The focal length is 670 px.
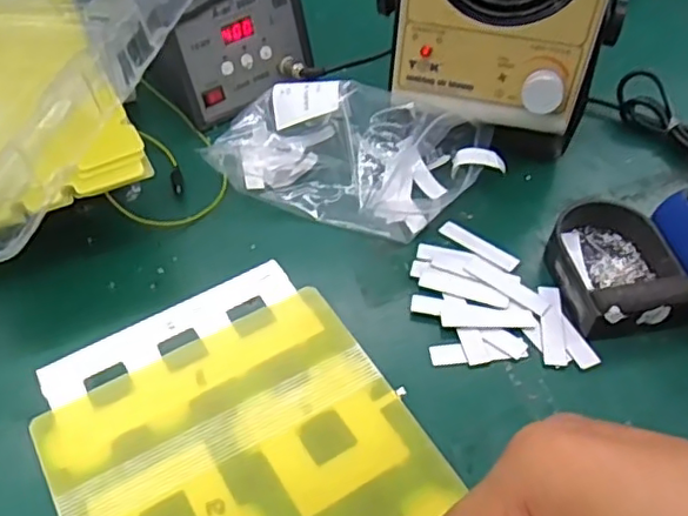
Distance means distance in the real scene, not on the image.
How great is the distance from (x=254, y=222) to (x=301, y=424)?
276 mm

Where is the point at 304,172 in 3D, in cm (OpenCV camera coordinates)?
(-3.3, -7.0, 55.0)

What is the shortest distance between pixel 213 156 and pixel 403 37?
0.174 metres

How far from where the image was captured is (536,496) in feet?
0.591

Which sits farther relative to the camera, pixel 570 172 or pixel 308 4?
pixel 308 4

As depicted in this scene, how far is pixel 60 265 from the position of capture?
1.673 feet

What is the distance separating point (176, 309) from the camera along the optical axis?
1.030 ft

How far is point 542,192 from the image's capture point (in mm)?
561

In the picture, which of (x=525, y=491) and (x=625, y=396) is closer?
(x=525, y=491)

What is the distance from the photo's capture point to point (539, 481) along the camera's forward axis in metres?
0.181

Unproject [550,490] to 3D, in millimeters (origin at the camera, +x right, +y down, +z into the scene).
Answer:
(55, 62, 179)

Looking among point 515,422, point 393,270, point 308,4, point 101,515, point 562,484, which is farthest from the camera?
point 308,4

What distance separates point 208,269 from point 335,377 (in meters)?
0.242

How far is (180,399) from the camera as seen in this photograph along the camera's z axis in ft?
0.922

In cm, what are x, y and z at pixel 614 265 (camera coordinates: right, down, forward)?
(19.4, 0.5, 49.0)

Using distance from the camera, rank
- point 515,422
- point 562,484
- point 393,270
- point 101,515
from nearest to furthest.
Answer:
point 562,484, point 101,515, point 515,422, point 393,270

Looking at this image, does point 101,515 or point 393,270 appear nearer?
point 101,515

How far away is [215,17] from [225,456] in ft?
1.361

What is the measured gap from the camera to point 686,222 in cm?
46.5

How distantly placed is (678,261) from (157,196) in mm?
397

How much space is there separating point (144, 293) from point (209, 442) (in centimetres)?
24.7

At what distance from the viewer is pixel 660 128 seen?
573mm

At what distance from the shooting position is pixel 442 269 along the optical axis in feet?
1.626
